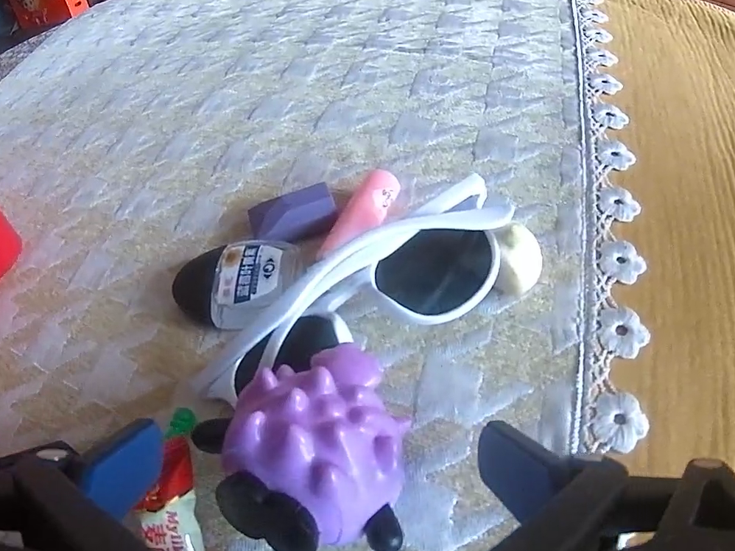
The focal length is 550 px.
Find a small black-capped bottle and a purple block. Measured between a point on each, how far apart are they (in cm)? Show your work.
Small black-capped bottle: pixel (240, 283), depth ~ 20.4 cm
Purple block: pixel (295, 216), depth ~ 22.4 cm
Offset in the image plane ~ 3.4 cm
Depth offset = 22.4 - 20.4 = 2.0 cm
Total distance = sqrt(offset in the image plane**2 + depth offset**2) = sqrt(3.4**2 + 2.0**2) = 3.9 cm
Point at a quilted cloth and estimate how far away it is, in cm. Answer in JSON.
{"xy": [262, 91], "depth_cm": 31.8}
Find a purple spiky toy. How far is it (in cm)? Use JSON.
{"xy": [317, 452], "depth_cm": 12.9}
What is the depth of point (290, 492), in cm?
12.9
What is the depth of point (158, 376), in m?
0.204
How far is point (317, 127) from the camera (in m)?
0.284
